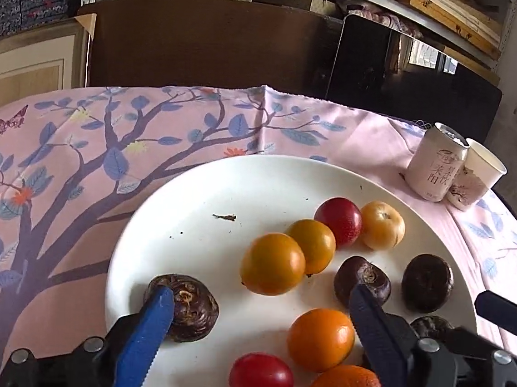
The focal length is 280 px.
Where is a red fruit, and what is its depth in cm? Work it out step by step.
Position in the image: (339, 220)
Edges: (326, 200), (356, 239)
Apparent size = √((356 - 326)² + (239 - 200)²) = 49 px
Actual size ≈ 3.8 cm
Distance = focal length · actual size / apparent size = 280 · 3.8 / 49 = 21.7 cm
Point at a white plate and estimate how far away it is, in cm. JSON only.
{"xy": [183, 190], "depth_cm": 20.2}
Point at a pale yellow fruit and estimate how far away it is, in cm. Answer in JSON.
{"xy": [382, 225], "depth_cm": 20.7}
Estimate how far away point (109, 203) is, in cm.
20.9
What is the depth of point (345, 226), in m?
0.20
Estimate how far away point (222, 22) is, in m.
0.77
